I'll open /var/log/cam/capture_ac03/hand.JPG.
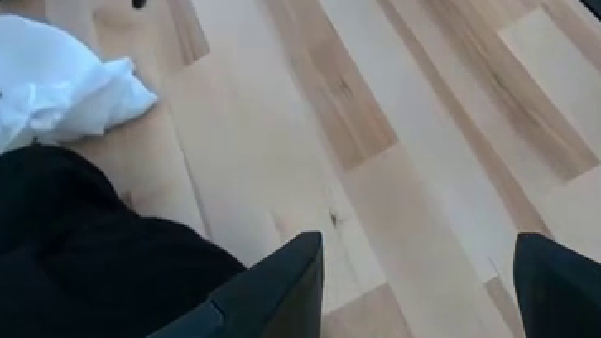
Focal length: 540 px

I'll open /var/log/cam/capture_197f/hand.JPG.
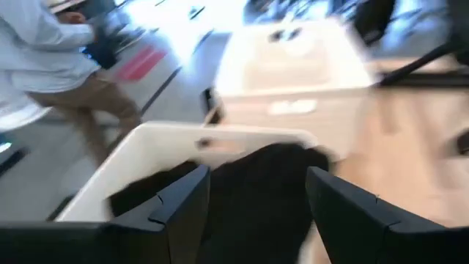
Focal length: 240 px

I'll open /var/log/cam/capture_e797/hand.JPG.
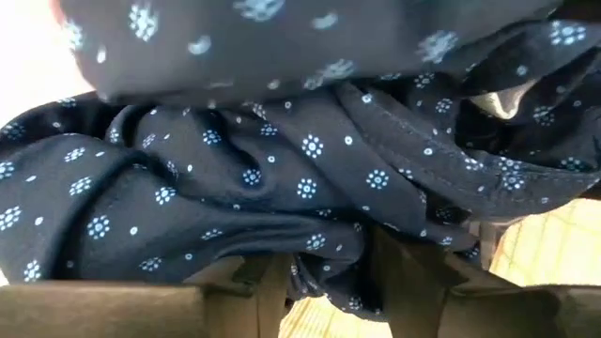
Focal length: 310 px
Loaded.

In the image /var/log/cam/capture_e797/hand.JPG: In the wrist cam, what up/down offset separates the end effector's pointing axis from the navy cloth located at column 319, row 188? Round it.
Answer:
Up 1 inch.
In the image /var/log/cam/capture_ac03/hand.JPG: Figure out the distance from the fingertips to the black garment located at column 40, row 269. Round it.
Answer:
~9 inches.
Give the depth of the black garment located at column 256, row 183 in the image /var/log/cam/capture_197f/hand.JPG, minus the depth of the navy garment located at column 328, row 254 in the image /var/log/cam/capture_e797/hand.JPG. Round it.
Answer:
10 inches.
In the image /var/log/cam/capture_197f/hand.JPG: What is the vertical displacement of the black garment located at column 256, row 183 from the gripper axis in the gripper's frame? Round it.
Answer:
Down 5 inches.
